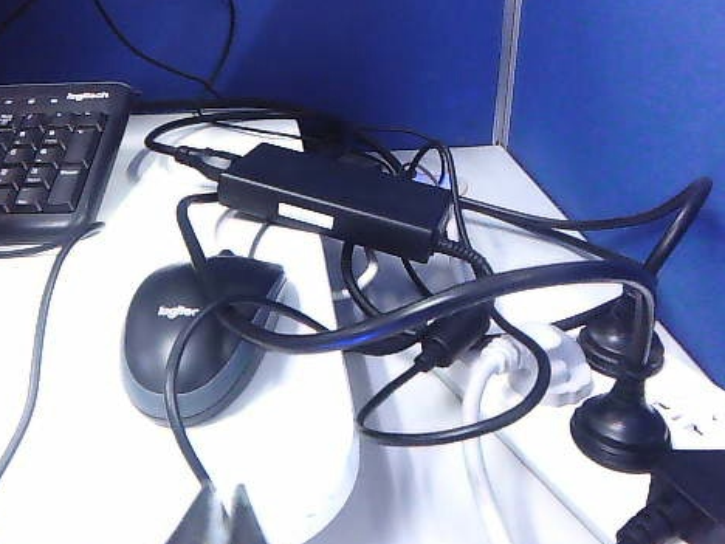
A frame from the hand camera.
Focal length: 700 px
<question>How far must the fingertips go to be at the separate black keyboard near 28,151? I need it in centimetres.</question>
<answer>39.9 cm</answer>
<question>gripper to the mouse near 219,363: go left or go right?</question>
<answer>left</answer>
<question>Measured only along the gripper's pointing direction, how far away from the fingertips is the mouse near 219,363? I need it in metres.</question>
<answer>0.136 m</answer>
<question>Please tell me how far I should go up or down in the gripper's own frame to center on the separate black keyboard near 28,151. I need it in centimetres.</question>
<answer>11.9 cm down</answer>
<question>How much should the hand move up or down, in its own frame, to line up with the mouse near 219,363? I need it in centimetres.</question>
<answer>10.4 cm down</answer>
